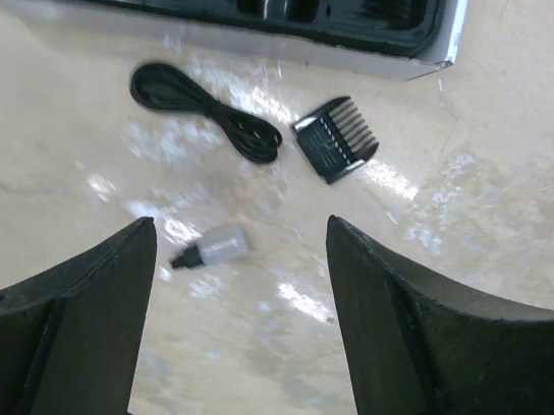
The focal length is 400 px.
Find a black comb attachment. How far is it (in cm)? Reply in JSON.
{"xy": [336, 137], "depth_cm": 27.2}
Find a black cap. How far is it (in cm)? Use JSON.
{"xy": [187, 257], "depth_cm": 28.3}
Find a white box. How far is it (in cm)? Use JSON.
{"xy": [216, 24], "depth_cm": 21.9}
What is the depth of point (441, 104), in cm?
28.0
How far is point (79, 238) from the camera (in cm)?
28.7
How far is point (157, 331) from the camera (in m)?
0.294
